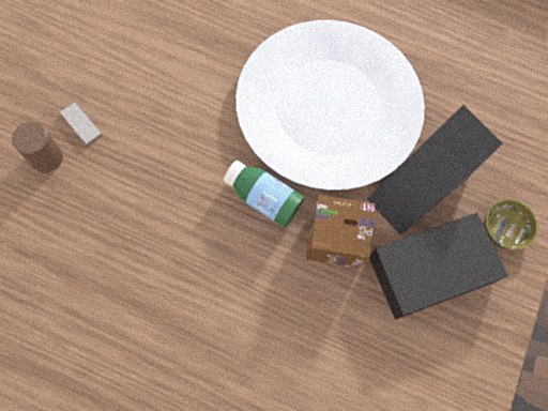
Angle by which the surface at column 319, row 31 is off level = 20°
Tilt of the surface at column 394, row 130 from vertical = 71°
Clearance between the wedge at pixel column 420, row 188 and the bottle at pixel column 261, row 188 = 3 inches
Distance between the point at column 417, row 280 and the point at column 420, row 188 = 4 inches
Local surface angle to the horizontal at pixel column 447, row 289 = 0°
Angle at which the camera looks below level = 72°
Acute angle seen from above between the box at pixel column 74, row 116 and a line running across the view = 50°
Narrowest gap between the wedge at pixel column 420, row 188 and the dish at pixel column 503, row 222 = 2 inches
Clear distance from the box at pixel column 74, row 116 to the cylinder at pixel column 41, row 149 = 1 inch
